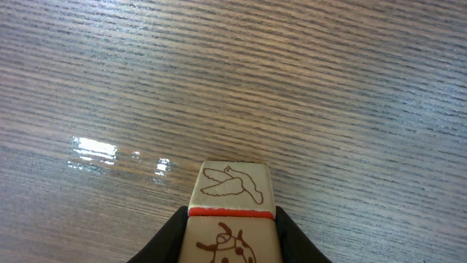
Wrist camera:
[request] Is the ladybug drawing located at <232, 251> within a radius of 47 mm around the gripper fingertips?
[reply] Yes
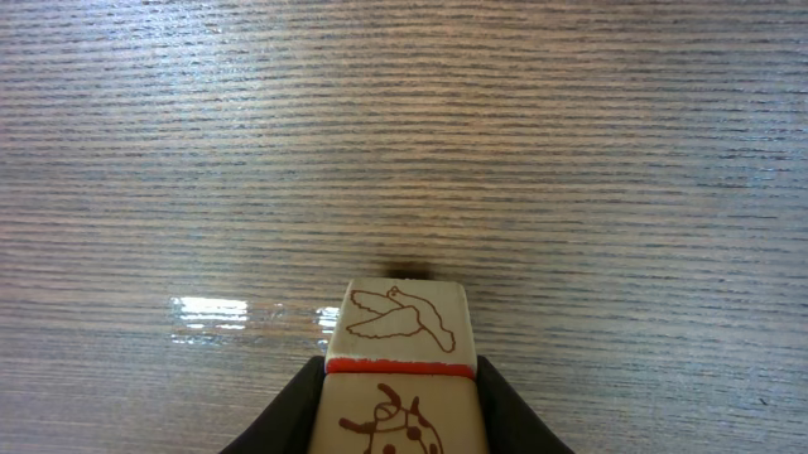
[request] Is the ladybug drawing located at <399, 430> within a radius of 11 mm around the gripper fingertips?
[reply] No
